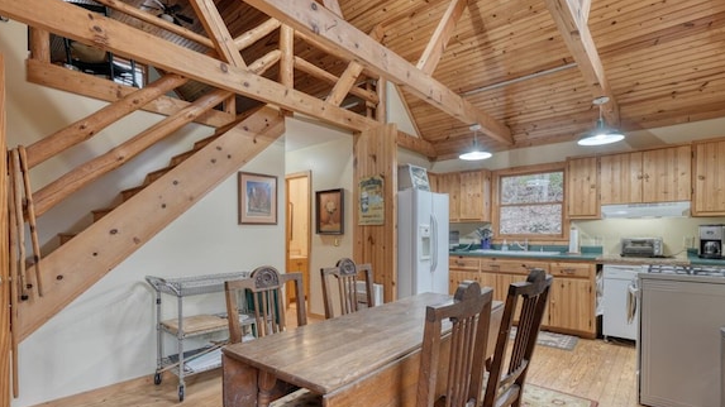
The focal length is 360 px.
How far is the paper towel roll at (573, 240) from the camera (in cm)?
476.6
